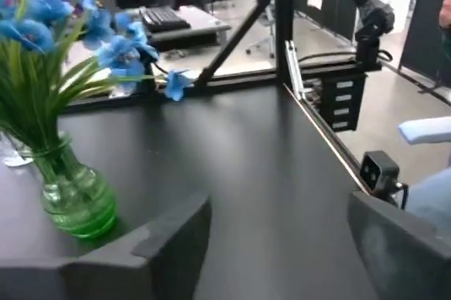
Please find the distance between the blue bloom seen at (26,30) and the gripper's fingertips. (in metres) 0.233
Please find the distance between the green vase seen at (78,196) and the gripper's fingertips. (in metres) 0.294
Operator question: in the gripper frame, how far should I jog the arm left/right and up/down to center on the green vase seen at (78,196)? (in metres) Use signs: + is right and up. (-0.214, -0.096)
